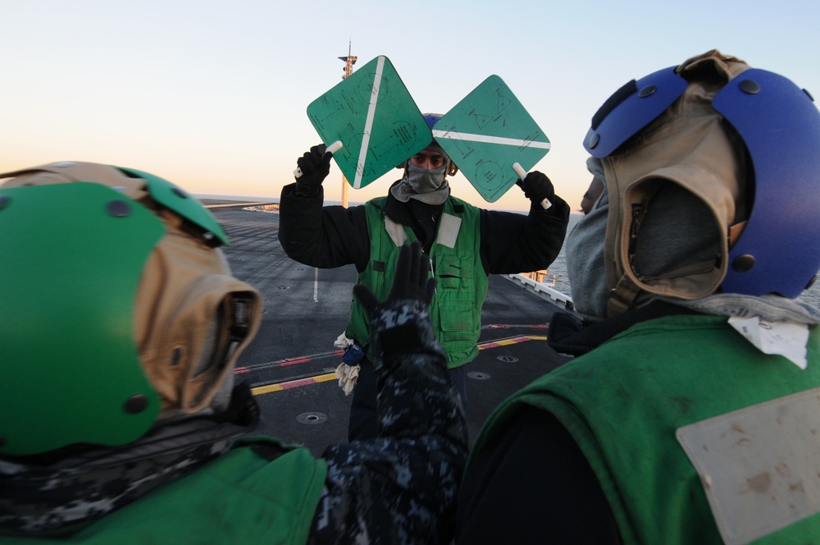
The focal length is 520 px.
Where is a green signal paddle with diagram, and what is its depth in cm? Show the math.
Pixel: (370, 122)
Edges: (366, 63), (373, 180)
Size in pixels = sqrt((373 - 366)**2 + (180 - 63)**2) = 117 px
Actual size ~ 34.1 cm
Depth = focal length * actual size / size in pixels = 520 * 34.1 / 117 = 151.6 cm
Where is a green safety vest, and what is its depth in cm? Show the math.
Pixel: (448, 274)
Edges: (384, 197), (476, 354)
Size in pixels = sqrt((476 - 384)**2 + (354 - 197)**2) = 182 px
Actual size ~ 54.1 cm
Depth = focal length * actual size / size in pixels = 520 * 54.1 / 182 = 154.6 cm
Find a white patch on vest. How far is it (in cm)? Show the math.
Pixel: (775, 337)
Edges: (729, 319), (805, 349)
Size in pixels = sqrt((805 - 729)**2 + (349 - 319)**2) = 82 px
Actual size ~ 10.6 cm
Depth = focal length * actual size / size in pixels = 520 * 10.6 / 82 = 67.2 cm
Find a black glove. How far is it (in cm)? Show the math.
Pixel: (403, 281)
Edges: (363, 307), (429, 264)
Size in pixels = sqrt((429 - 363)**2 + (307 - 264)**2) = 79 px
Actual size ~ 17.6 cm
Depth = focal length * actual size / size in pixels = 520 * 17.6 / 79 = 115.8 cm
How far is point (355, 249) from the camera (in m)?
1.551
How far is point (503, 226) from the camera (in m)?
1.621
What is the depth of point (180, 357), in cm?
72.8
